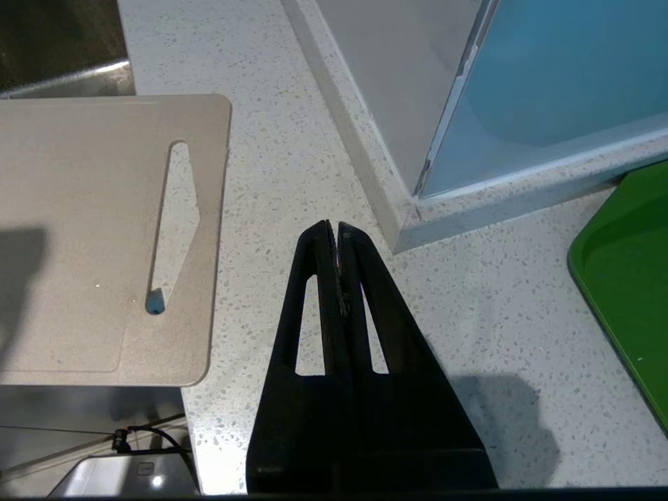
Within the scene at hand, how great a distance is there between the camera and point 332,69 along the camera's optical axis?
0.365 metres

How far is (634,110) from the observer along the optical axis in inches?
12.37

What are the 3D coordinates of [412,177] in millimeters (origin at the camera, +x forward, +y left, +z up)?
(301, -50, 48)

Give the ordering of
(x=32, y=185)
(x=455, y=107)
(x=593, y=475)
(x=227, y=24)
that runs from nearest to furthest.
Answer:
(x=455, y=107) < (x=593, y=475) < (x=32, y=185) < (x=227, y=24)

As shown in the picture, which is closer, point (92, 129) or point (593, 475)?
point (593, 475)

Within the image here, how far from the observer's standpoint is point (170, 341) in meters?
0.307

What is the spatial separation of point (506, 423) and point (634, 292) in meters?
0.138

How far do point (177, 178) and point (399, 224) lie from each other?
0.185 meters

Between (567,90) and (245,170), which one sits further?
(245,170)

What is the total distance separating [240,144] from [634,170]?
0.309m

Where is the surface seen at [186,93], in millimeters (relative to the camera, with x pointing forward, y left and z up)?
(406, 137, 145)

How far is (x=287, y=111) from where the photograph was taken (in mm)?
399

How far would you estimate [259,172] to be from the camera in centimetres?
37.1

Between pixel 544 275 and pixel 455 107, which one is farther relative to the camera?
pixel 544 275

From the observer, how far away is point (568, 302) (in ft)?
1.116

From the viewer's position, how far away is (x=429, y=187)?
30.4 centimetres

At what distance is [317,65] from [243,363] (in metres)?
0.257

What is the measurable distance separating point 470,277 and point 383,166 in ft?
0.345

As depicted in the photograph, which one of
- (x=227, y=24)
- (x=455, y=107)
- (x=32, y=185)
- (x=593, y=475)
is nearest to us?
(x=455, y=107)

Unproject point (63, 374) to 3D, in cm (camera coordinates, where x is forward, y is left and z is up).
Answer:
(29.3, 18.6, -8.6)

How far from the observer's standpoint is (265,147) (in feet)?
1.256

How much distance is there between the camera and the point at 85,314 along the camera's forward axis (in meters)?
0.311
